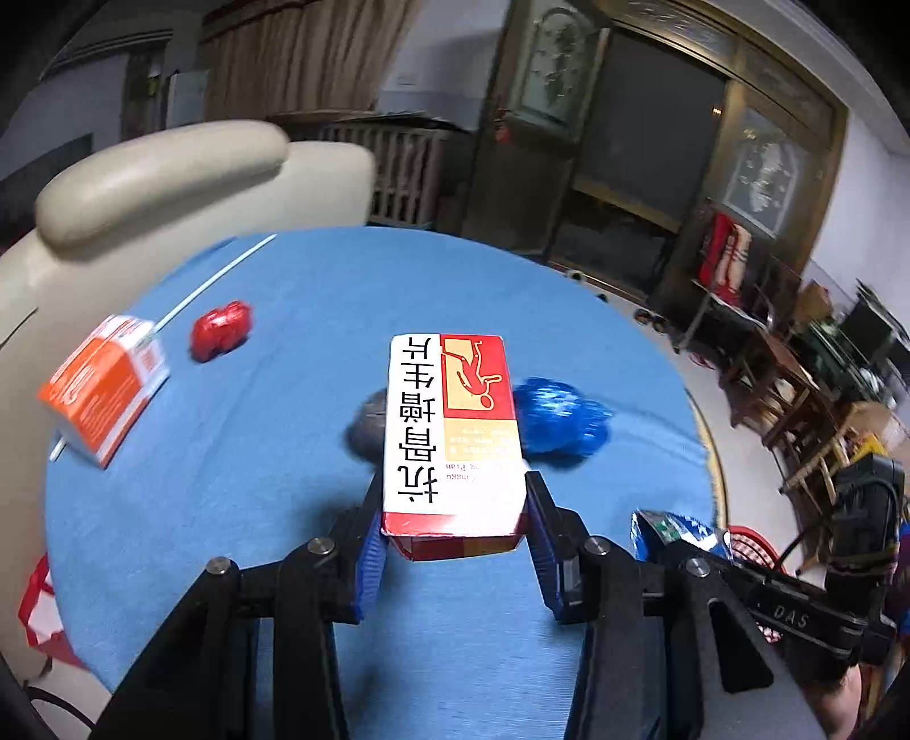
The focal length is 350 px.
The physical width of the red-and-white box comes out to 4 cm.
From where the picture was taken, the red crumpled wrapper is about 31 cm away.
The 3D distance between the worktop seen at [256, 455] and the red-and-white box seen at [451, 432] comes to 22 cm.
